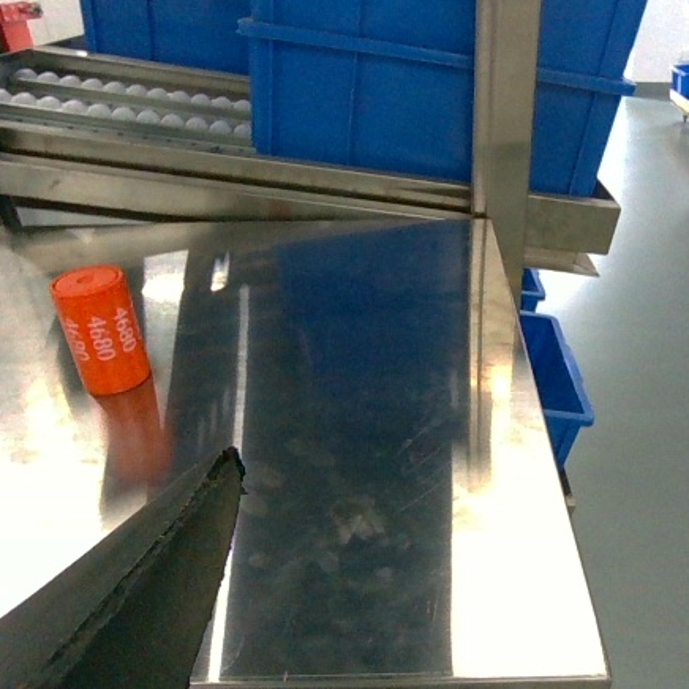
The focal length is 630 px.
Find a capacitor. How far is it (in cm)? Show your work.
Position in the image: (103, 329)
Edges: (83, 268), (119, 393)
Apparent size = √((119 − 83)² + (393 − 268)²) = 130 px
Actual size ≈ 9.4 cm
Distance from the camera = focal length × actual size ÷ apparent size = 630 × 9.4 ÷ 130 = 45.6 cm
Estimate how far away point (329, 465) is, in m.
0.400
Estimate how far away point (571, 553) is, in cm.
34.0
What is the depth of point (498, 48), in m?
0.671
